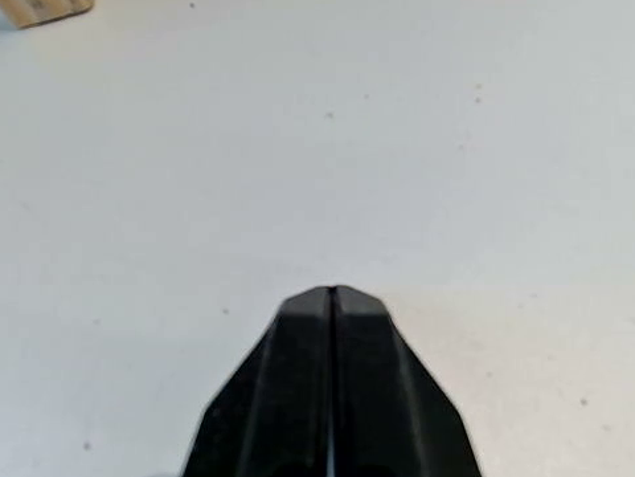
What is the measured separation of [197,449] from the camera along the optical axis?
0.06 metres

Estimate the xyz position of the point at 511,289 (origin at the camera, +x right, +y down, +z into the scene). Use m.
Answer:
(0.050, 0.013, 0.102)

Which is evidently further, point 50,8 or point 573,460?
point 50,8

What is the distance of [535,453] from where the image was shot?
8.1cm

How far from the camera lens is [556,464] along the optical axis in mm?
79

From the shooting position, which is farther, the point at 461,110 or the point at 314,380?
the point at 461,110

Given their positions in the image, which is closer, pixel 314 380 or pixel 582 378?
pixel 314 380

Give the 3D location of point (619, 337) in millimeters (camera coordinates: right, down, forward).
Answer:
(71, 23, 92)

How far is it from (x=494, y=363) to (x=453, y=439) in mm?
41

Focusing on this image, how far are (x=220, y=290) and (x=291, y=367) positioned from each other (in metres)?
0.05

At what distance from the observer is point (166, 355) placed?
103mm

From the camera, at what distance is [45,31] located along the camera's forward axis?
217 mm

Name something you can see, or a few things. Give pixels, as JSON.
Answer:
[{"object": "white table", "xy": [528, 143]}]

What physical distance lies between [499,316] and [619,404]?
3.1cm

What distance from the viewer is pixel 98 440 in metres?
0.09

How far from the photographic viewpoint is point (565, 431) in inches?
3.25

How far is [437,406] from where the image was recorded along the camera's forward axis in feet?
0.20

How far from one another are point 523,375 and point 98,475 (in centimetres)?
10.1
